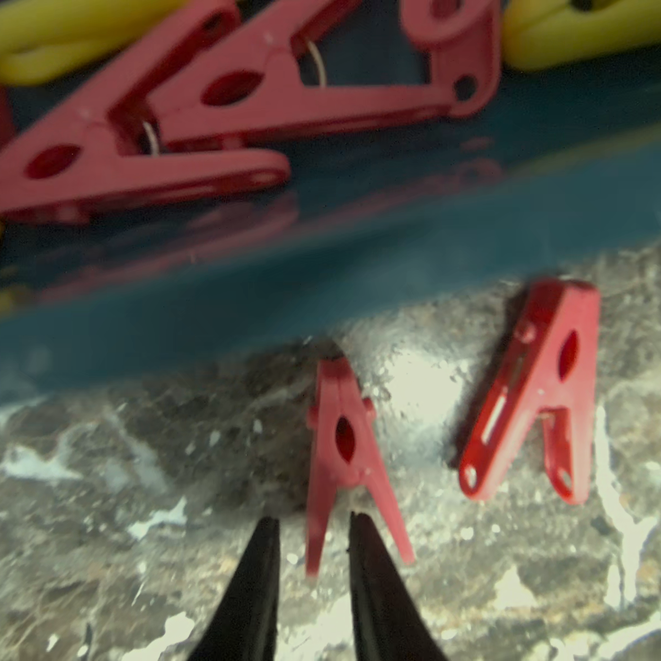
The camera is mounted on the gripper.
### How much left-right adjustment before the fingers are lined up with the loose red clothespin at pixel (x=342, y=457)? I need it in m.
right 0.008 metres

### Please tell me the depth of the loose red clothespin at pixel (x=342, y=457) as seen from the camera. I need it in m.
0.087 metres

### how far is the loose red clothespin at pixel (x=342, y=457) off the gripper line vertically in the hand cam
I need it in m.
up 0.022 metres

